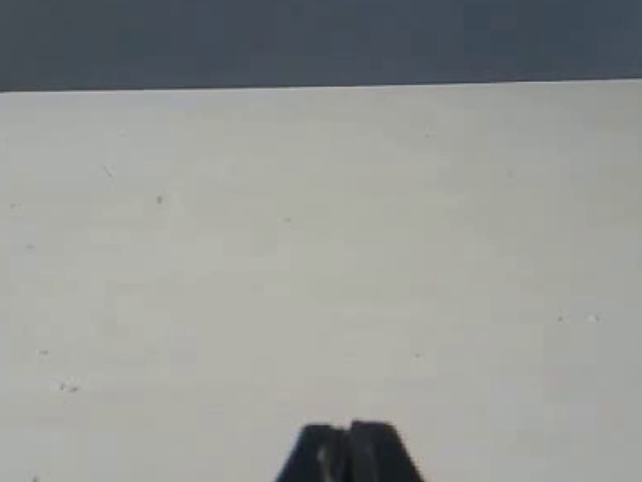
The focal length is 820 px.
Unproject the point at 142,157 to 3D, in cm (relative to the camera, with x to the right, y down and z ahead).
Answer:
(-12.2, -5.7, 57.1)

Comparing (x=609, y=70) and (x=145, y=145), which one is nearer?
(x=145, y=145)

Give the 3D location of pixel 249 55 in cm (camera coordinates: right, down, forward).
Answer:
(-7.6, -19.6, 88.1)

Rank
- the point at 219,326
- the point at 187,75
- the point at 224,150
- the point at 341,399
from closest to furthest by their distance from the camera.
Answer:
the point at 341,399, the point at 219,326, the point at 224,150, the point at 187,75

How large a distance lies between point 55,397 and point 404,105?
0.365 metres

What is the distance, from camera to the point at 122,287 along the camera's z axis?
0.445m

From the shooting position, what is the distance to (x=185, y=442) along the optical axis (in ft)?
1.152

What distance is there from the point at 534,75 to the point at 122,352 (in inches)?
26.85

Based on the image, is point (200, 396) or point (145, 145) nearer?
point (200, 396)

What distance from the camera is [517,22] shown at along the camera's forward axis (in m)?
0.902

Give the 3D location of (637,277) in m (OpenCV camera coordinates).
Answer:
(0.174, 0.020, 0.446)

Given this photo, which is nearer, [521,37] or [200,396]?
[200,396]

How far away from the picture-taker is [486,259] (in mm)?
463

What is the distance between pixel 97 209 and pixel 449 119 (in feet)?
0.873

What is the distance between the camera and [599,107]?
2.075 feet

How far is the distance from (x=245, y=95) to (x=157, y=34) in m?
0.248

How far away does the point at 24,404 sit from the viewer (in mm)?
373

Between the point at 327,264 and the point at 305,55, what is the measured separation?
1.571 ft

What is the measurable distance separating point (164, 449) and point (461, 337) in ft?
0.500

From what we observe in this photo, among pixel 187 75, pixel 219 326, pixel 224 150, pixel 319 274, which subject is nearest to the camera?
pixel 219 326

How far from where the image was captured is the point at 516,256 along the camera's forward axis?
465 millimetres

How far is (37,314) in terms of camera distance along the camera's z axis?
427mm

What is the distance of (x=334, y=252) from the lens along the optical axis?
0.470 m
